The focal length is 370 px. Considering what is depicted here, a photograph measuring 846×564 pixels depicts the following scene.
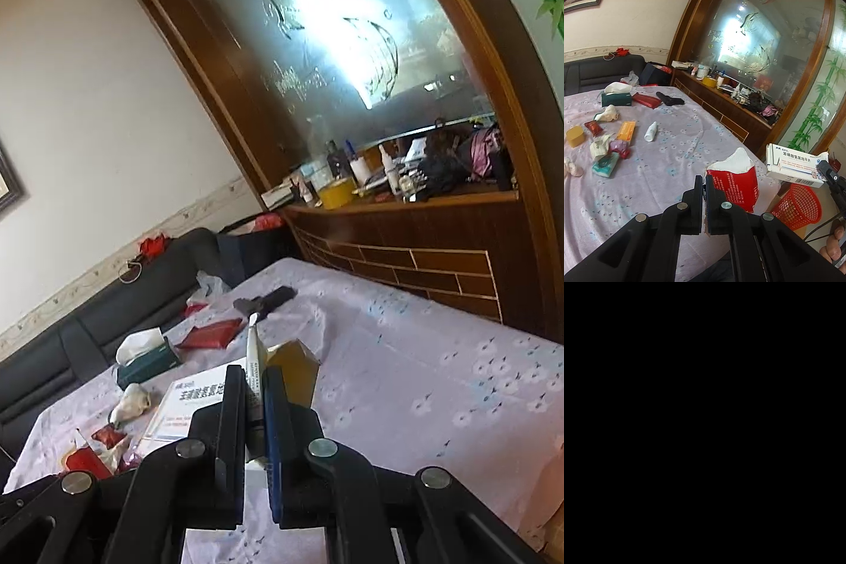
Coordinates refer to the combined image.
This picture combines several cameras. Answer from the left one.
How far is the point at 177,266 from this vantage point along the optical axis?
1796mm

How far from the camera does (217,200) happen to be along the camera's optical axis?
79.64 inches

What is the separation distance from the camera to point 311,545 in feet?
0.877

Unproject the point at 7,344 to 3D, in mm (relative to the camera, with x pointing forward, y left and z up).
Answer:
(1727, 1642, -385)

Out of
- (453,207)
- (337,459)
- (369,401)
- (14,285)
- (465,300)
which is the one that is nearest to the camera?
(337,459)

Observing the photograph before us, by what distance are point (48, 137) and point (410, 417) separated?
216.3 cm

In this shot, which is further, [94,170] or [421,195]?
[94,170]

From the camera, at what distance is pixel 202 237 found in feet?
6.094

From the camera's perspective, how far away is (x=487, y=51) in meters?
0.372

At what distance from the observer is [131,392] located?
0.638 metres

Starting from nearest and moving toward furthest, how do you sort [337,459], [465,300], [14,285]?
[337,459]
[465,300]
[14,285]

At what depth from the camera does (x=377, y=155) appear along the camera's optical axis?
3.232ft

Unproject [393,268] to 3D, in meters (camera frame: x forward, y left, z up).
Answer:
(0.900, -0.284, 0.034)

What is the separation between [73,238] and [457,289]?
189.4cm

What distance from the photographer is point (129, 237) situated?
1.909 m

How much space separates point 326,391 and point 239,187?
5.731ft

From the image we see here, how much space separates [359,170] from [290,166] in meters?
0.601

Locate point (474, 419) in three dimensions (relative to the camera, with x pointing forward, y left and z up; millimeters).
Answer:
(307, -192, -134)

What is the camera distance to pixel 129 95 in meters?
1.750

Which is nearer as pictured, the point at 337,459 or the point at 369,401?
the point at 337,459

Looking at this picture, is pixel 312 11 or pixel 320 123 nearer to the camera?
pixel 312 11

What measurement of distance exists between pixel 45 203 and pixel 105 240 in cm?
42.8

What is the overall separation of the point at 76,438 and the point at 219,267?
116.6 cm
